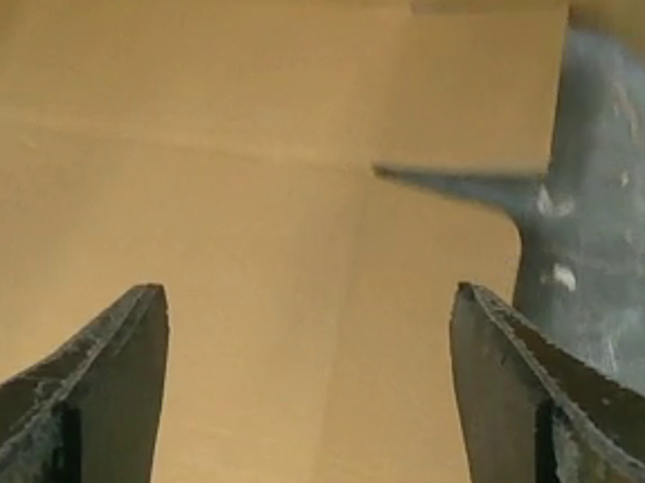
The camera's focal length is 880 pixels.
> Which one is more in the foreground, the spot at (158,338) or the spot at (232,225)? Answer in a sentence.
Measured from the camera, the closer of the spot at (158,338) and the spot at (232,225) is the spot at (158,338).
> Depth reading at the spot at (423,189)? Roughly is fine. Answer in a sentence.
From the viewpoint of this photo, the spot at (423,189) is 300mm away.
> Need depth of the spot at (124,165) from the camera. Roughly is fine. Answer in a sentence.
The depth of the spot at (124,165) is 329mm.
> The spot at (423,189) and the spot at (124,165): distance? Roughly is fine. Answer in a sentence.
Between the spot at (423,189) and the spot at (124,165), the distance is 113mm.
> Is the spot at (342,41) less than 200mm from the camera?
no
